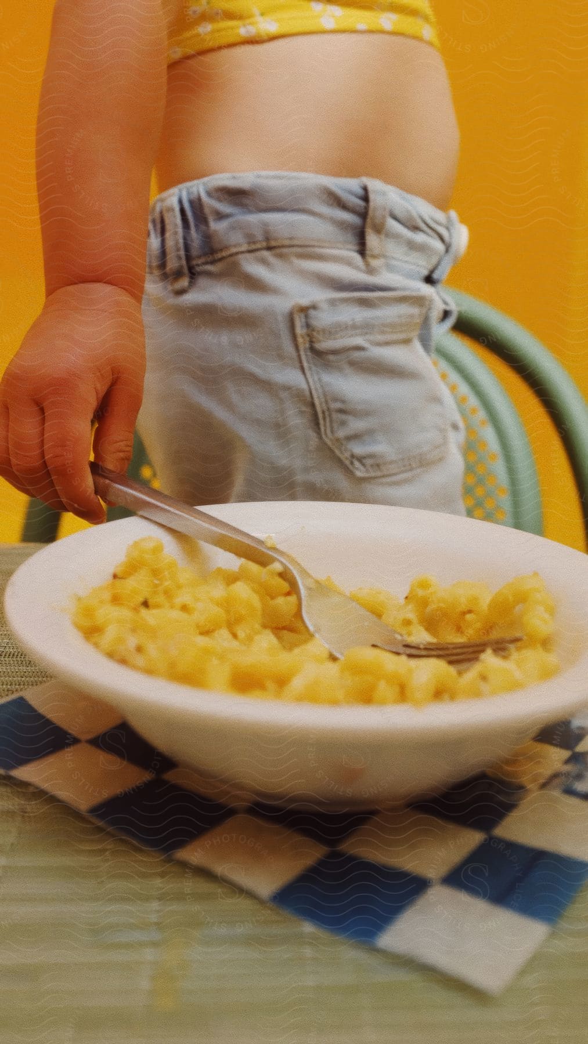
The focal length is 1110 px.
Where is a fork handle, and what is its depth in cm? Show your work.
Location: (190, 521)
Edges: (92, 475), (311, 577)
Apparent size = √((311 - 92)² + (577 - 475)²) = 242 px
Actual size ≈ 8.6 cm
Depth = focal length · actual size / apparent size = 1110 · 8.6 / 242 = 39.4 cm
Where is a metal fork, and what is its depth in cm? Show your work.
Location: (309, 590)
Edges: (90, 468), (466, 665)
Apparent size = √((466 - 90)² + (665 - 468)²) = 424 px
Actual size ≈ 14.4 cm
Depth = focal length · actual size / apparent size = 1110 · 14.4 / 424 = 37.7 cm
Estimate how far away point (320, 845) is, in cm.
30.1
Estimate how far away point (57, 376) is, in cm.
39.0
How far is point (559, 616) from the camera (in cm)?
35.4
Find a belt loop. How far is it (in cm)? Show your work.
Location: (175, 245)
Edges: (170, 194), (179, 292)
Apparent size = √((179 - 170)² + (292 - 194)²) = 98 px
Actual size ≈ 4.7 cm
Depth = focal length · actual size / apparent size = 1110 · 4.7 / 98 = 53.2 cm
